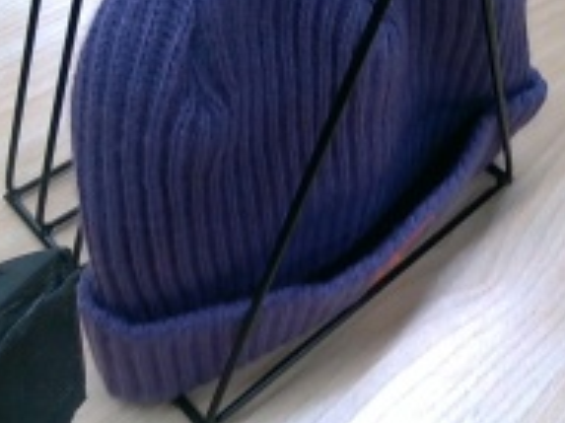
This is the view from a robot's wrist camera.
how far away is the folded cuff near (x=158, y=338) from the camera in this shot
about 20.6 cm

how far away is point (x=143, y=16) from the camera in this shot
about 15.7 cm

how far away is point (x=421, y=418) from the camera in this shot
about 24.1 cm

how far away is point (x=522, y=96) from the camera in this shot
about 27.0 cm

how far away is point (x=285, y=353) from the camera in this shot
about 25.9 cm

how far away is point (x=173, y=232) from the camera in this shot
about 18.7 cm

